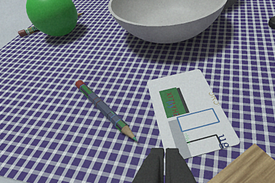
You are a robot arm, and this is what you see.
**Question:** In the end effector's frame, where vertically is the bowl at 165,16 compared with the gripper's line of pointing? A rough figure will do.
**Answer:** Move 9 centimeters up.

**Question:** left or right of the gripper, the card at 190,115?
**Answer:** Looks like right.

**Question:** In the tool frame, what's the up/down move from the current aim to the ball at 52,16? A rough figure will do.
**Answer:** Should be 9 centimeters up.

